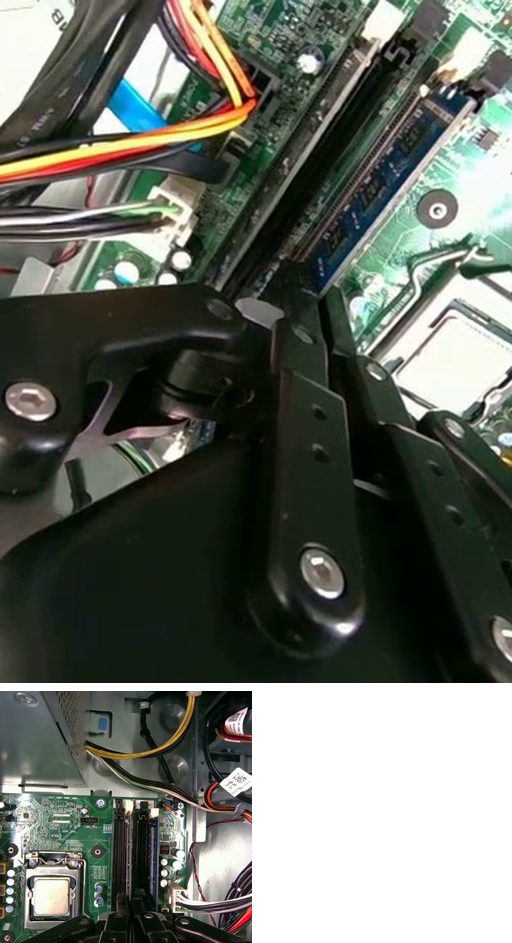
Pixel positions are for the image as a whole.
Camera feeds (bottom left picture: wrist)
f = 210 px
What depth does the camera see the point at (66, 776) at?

About 6.0 in.

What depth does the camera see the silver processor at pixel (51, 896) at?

About 6.8 in.

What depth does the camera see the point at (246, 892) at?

About 5.7 in.

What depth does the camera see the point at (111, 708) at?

About 8.0 in.

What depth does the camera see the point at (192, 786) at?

About 8.1 in.

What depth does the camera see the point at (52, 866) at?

About 6.9 in.

